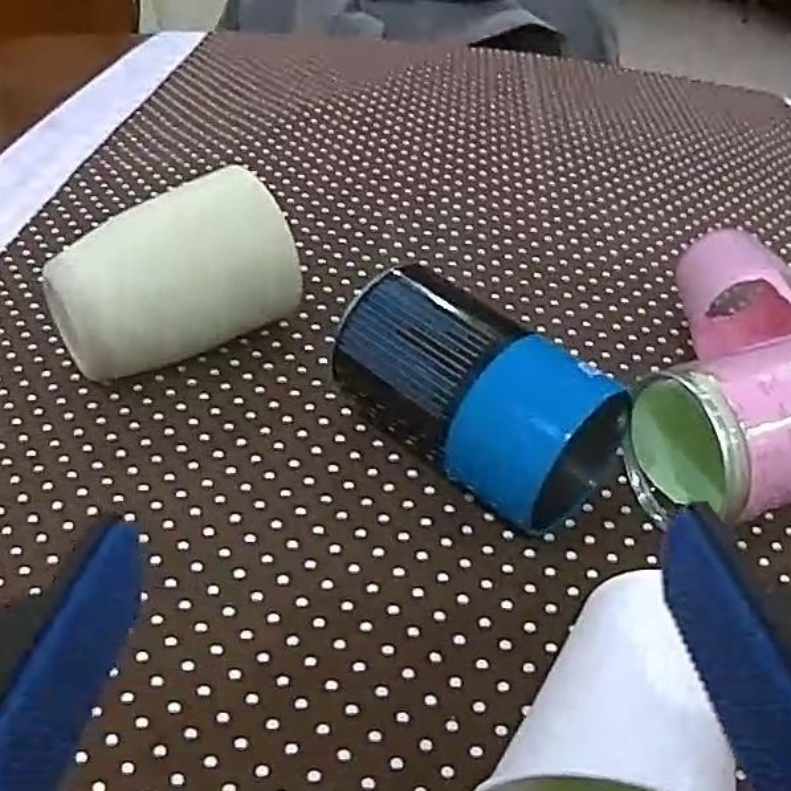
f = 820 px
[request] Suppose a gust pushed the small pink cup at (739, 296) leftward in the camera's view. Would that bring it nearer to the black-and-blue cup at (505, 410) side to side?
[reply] yes
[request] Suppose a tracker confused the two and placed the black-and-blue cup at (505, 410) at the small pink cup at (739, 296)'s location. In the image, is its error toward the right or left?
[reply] right
